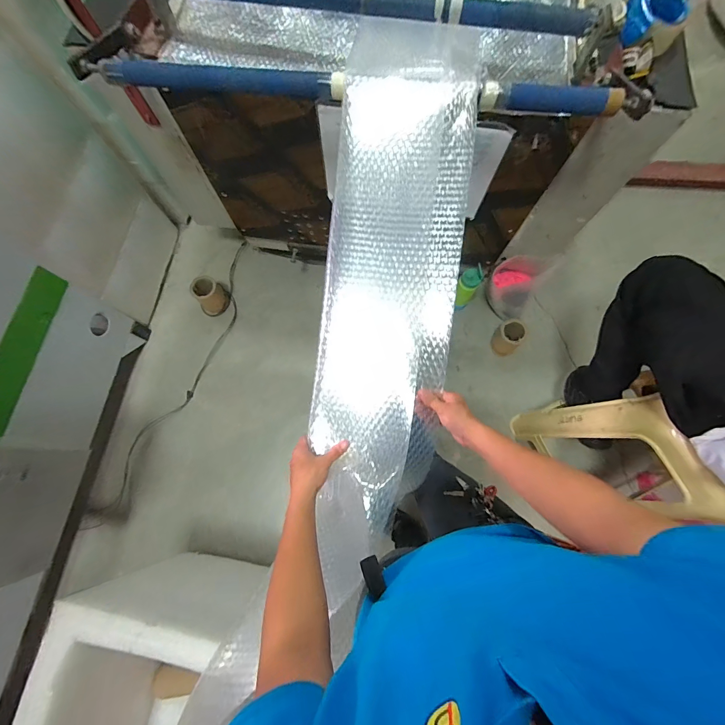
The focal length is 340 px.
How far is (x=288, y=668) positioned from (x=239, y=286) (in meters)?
1.331

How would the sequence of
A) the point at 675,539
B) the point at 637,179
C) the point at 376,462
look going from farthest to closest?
1. the point at 637,179
2. the point at 376,462
3. the point at 675,539

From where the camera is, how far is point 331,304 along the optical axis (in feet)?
1.877

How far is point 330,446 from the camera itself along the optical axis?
1.932ft

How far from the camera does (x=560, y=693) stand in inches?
6.74

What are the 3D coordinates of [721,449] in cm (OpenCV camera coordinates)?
(62.8, 15.3, 59.0)

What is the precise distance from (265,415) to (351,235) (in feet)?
3.364

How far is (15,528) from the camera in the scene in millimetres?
820

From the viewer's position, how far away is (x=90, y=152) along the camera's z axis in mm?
1016

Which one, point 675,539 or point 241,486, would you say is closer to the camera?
point 675,539

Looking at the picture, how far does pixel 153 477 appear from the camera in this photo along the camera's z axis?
1.237 meters

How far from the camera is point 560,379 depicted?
4.232 ft

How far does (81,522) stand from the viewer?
1.181 metres

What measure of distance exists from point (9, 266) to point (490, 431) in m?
1.213

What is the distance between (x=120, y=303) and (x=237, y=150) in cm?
72.1

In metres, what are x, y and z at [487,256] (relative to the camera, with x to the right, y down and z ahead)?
(0.418, -0.353, 1.127)

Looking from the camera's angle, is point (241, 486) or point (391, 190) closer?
point (391, 190)

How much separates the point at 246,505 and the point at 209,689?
2.467 feet

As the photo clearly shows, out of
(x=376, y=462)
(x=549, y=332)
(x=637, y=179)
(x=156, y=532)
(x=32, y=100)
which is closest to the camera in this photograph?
(x=376, y=462)

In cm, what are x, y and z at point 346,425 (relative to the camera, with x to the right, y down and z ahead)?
(-2.7, 10.9, 58.5)

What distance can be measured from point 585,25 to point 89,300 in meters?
1.442

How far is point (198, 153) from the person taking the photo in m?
0.937

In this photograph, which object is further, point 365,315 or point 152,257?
point 152,257
